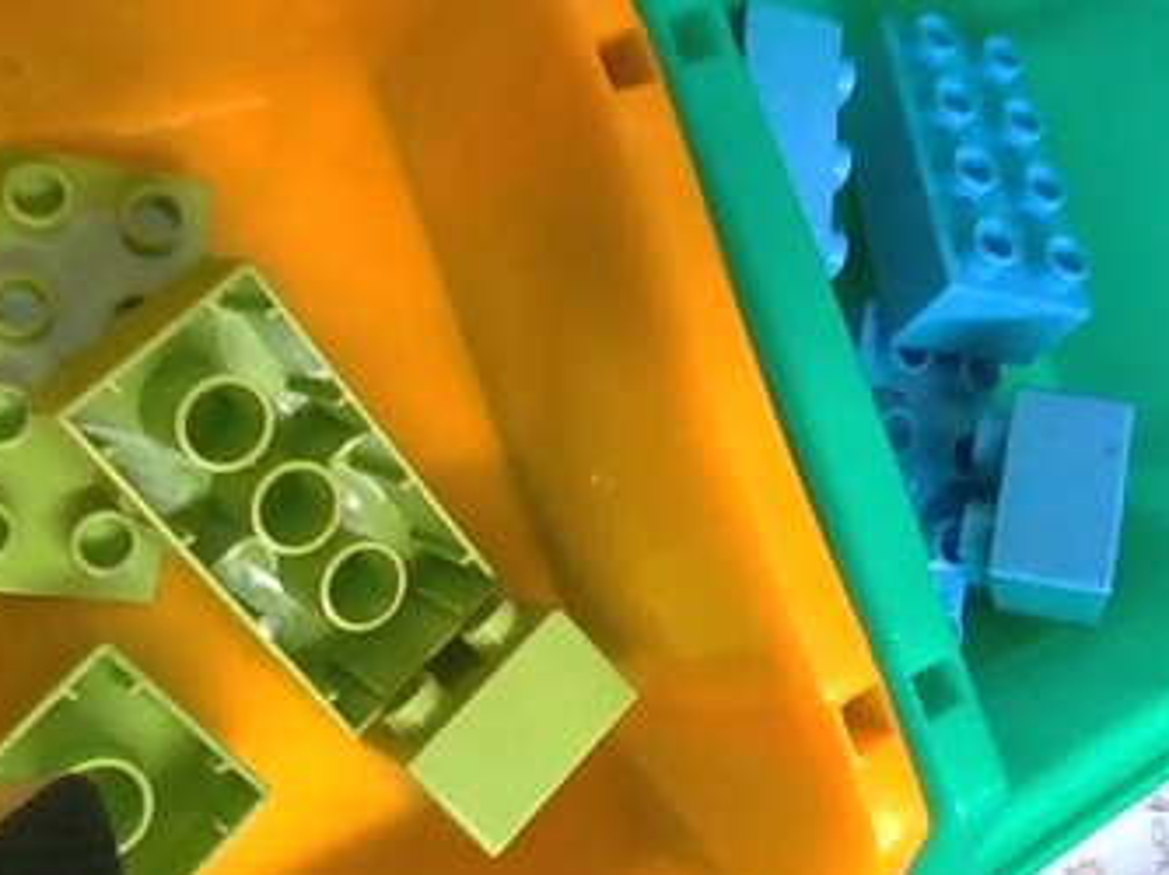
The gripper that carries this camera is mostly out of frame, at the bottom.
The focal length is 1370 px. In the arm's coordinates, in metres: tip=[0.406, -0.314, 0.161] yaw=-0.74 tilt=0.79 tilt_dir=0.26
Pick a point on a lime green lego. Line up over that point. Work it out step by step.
Lime green lego: at (180, 792)
Where the gripper would land: (351, 717)
Gap right in the image ~ -0.023 m
Gap up in the image ~ -0.009 m
Image right, in the arm's axes = (cos(yaw), sin(yaw)) = (cos(-0.74), sin(-0.74)) = (0.738, -0.674)
Image up, in the arm's axes = (-sin(yaw), cos(yaw)) = (0.674, 0.738)
Move = gap right * image right + gap up * image up = -0.023 * (0.738, -0.674) + (-0.009) * (0.674, 0.738) = (-0.023, 0.009) m
New position = tip + move = (0.406, -0.314) + (-0.023, 0.009) = (0.383, -0.305) m
Length of the move = sqrt((-0.023)**2 + 0.009**2) = 0.025 m
Lined up to begin with (within 0.02 m)? 0.025 >= 0.02, so no
